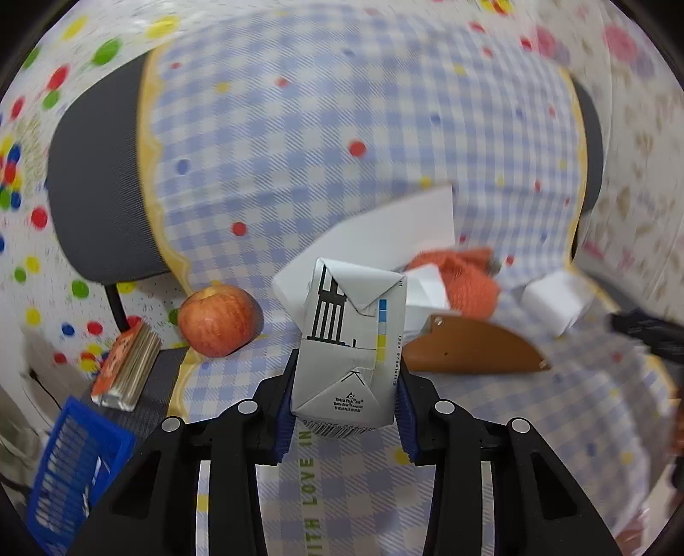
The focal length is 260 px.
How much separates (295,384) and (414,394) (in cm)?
4.2

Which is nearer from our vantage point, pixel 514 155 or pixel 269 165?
pixel 269 165

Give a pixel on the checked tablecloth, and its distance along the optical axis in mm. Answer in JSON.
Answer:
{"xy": [299, 141], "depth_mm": 195}

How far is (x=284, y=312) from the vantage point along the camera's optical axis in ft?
0.950

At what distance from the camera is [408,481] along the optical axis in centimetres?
13.4

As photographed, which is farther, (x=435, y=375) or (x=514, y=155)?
(x=514, y=155)

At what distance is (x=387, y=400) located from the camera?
0.091 m

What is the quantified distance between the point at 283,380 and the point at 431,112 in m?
0.257

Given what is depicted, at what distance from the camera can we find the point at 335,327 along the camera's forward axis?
0.312 ft

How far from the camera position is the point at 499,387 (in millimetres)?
182

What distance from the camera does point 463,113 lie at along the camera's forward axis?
20.8 centimetres

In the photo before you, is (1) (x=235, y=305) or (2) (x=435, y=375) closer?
(2) (x=435, y=375)

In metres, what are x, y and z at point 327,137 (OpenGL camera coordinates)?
(-0.015, 0.130, -0.196)

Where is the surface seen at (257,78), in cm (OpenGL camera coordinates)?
(-7.5, 18.6, -16.5)

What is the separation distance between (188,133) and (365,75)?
16.8 centimetres

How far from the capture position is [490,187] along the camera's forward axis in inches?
9.95

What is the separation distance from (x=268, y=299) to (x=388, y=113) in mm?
225

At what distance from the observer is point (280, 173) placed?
0.206m

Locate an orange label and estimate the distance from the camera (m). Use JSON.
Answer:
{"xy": [124, 367], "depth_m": 0.195}
